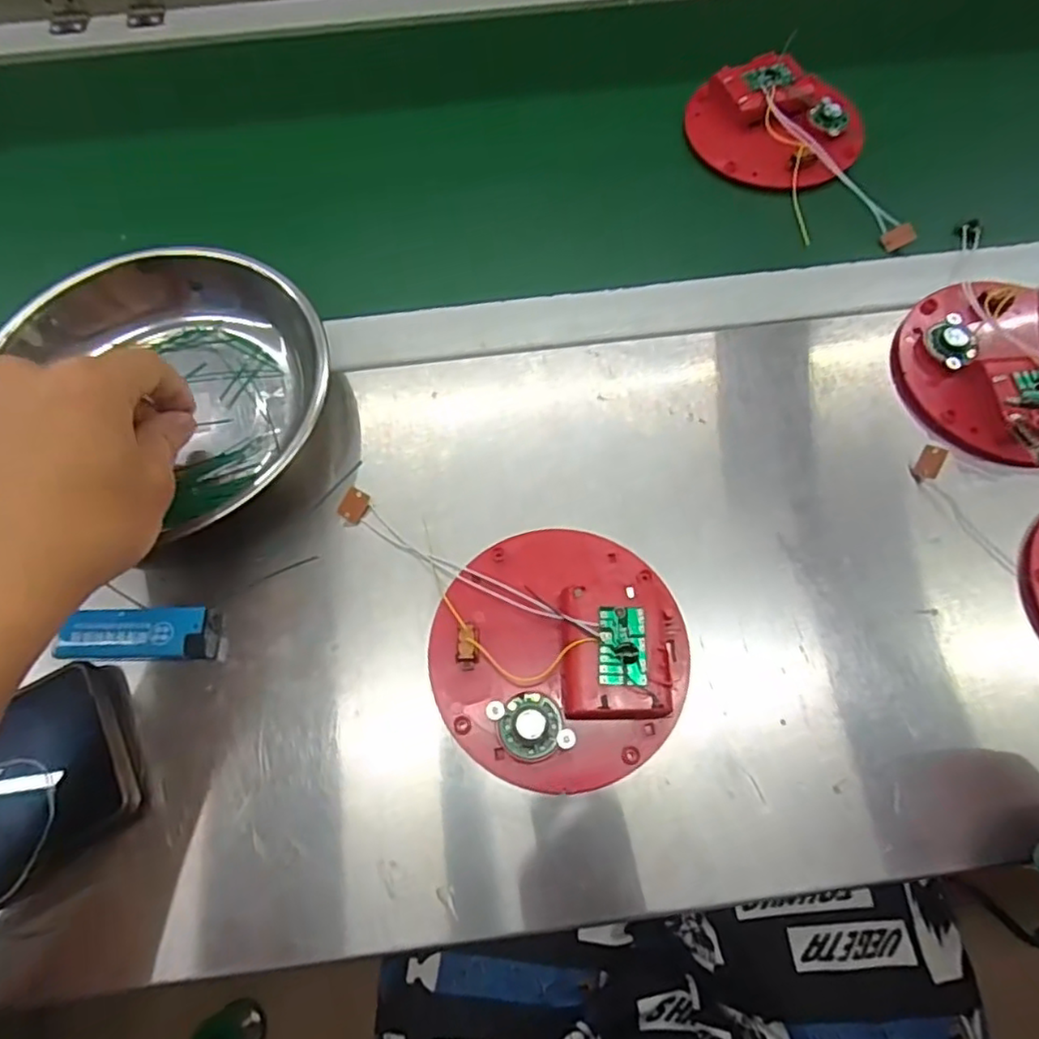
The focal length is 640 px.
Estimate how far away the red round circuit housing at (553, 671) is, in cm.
30.2
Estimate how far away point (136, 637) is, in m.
0.304
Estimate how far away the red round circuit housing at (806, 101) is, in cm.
45.0
